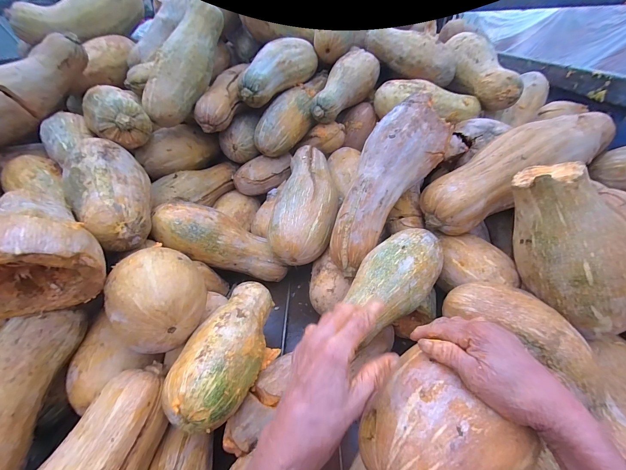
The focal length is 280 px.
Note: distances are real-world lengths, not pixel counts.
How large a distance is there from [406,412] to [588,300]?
309 millimetres

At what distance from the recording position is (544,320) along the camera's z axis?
0.36 metres

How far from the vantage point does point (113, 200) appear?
1.562 feet

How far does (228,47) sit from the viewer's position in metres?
0.83

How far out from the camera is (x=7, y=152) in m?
0.66

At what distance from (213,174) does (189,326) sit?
0.47 meters

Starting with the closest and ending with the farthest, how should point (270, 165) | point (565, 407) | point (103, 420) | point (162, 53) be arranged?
point (565, 407) < point (103, 420) < point (162, 53) < point (270, 165)

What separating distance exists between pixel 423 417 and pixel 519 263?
309 millimetres

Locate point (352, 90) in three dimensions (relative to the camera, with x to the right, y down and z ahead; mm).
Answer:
(106, -385, 740)

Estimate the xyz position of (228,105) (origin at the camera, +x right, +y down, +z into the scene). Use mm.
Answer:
(-213, -325, 695)

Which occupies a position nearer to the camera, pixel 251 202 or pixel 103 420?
pixel 103 420

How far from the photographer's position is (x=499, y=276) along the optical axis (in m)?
0.46

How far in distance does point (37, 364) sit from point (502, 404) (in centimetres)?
57.0

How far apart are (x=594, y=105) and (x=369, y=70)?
2.032 ft

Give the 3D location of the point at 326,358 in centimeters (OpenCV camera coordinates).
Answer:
(1.2, 11.0, 24.5)

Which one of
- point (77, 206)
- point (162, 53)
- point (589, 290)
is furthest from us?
point (162, 53)

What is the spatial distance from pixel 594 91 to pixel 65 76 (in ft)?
4.39

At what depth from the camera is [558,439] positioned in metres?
0.23

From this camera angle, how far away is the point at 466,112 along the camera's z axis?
724mm

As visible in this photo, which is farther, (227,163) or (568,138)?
(227,163)

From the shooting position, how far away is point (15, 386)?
363 mm

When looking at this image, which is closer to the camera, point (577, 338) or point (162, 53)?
point (577, 338)

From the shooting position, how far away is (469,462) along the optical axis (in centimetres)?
23.5
